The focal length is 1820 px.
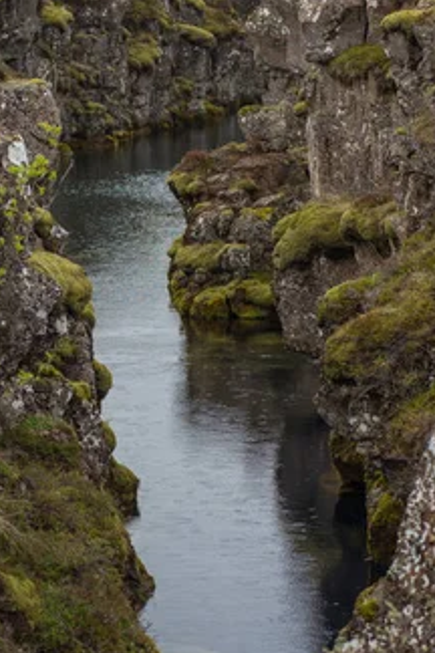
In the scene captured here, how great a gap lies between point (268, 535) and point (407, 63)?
813 inches

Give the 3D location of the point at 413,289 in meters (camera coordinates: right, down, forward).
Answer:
(5.78, -1.10, 53.80)

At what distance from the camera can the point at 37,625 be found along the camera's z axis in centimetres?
4162

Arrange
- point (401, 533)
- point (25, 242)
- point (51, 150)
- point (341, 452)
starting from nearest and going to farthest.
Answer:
1. point (401, 533)
2. point (25, 242)
3. point (51, 150)
4. point (341, 452)

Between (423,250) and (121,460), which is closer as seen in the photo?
(423,250)

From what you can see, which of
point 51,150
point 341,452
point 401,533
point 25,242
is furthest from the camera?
point 341,452

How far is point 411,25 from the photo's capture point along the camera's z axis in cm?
6743

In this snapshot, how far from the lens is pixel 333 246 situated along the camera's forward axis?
7408cm

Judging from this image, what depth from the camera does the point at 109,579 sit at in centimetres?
4509

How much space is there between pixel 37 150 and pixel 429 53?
68.3ft

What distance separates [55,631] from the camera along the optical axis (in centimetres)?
4173

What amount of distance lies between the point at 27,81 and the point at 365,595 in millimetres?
26228

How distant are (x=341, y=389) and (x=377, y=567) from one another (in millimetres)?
5659

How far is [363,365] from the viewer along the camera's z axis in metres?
53.0

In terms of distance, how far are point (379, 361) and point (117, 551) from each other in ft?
33.0

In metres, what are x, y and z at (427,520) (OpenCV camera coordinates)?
(3.06, 2.83, 26.56)

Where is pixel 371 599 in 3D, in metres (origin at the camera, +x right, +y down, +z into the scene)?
(2.51, 4.45, 29.67)

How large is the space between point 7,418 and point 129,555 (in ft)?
16.5

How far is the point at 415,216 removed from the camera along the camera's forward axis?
58663 millimetres

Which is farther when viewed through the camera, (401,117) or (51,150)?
(401,117)

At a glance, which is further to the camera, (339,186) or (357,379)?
(339,186)

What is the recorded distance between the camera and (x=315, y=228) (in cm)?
7487

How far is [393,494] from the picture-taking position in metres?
50.5
